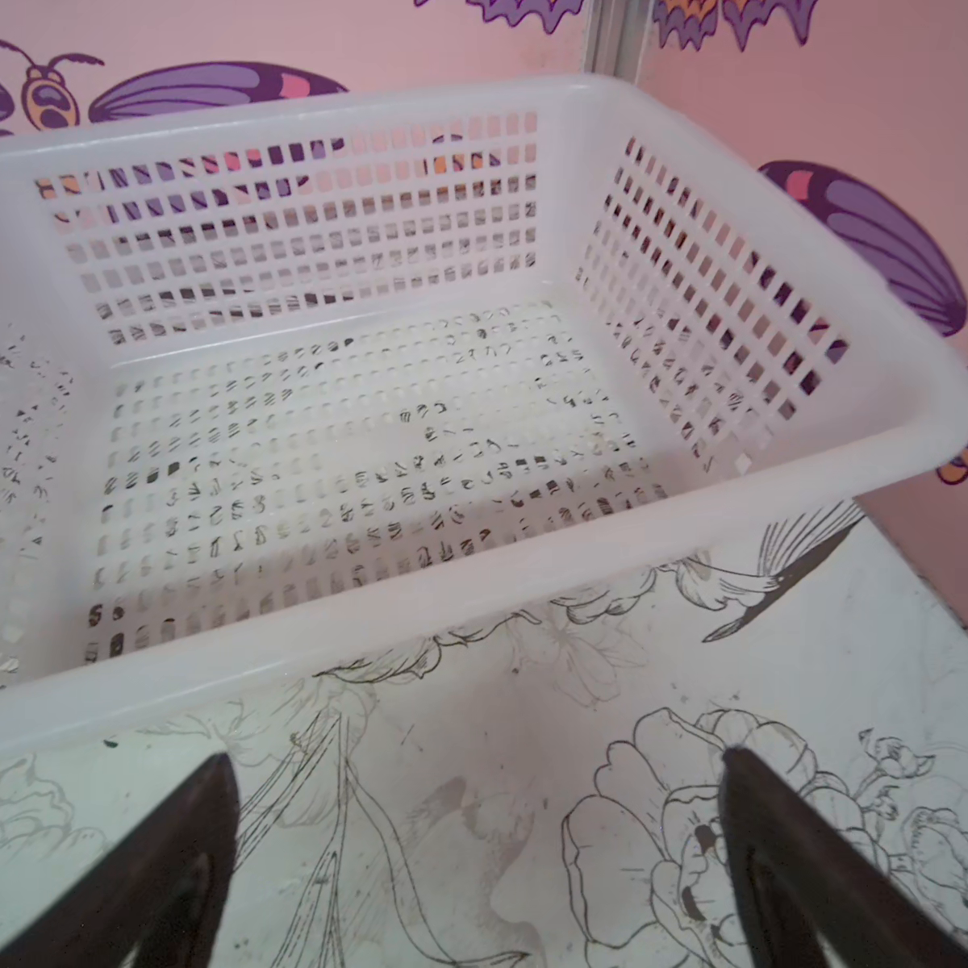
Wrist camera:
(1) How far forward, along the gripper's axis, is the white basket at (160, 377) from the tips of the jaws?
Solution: 22.9 cm.
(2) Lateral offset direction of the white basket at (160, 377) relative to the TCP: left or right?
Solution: Left.
